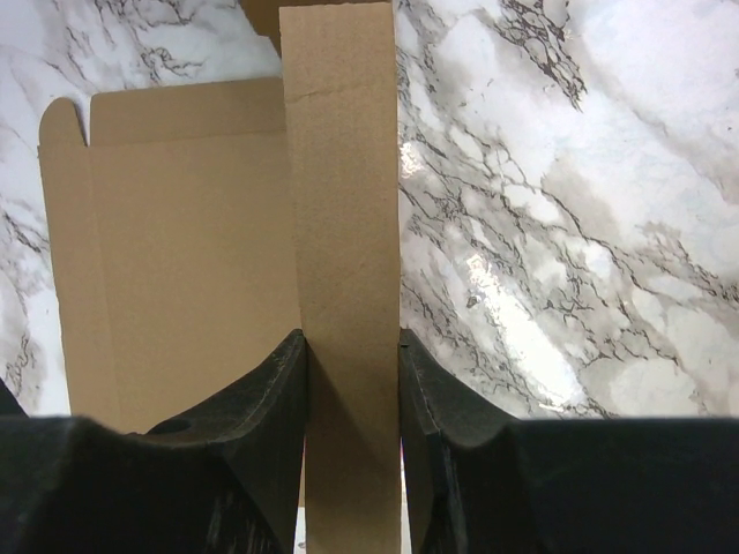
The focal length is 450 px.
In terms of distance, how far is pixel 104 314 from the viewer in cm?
26.8

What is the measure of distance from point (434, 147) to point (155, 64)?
163 millimetres

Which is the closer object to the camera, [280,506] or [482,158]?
[280,506]

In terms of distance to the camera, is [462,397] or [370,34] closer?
[462,397]

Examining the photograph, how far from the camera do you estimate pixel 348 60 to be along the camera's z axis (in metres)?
0.11

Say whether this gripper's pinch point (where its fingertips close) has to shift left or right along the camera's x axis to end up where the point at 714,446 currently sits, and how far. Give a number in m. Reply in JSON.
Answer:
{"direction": "right", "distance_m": 0.030}

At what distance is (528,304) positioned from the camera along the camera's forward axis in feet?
0.83

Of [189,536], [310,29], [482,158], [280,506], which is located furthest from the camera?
[482,158]

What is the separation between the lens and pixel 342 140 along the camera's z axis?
11.8cm

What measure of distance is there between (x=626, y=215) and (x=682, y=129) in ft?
0.17

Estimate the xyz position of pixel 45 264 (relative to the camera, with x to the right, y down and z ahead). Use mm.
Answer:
(-197, -9, 271)

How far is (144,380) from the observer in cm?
27.1

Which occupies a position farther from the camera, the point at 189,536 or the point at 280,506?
the point at 280,506

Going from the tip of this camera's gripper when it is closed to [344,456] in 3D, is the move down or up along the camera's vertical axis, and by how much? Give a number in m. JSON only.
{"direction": "down", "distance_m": 0.033}

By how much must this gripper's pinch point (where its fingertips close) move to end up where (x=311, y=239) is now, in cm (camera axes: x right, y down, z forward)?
(-1.1, -3.1, -2.5)

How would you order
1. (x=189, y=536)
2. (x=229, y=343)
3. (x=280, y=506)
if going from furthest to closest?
(x=229, y=343) → (x=280, y=506) → (x=189, y=536)

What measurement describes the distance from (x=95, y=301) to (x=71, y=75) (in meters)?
0.13

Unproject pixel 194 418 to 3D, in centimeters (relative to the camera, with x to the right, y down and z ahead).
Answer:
(-3.1, 2.4, 7.8)

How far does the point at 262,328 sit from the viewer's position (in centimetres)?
26.4

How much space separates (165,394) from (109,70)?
189mm

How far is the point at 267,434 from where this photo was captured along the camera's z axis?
0.08m

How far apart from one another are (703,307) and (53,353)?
0.38 meters

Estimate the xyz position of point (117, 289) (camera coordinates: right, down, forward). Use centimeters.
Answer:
(-15.1, 0.6, 26.6)

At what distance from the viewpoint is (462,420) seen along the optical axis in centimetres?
7.4

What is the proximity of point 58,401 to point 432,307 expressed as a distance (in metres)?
0.24

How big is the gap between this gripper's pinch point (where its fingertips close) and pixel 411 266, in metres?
0.11

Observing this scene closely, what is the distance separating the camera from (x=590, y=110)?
23.7 centimetres
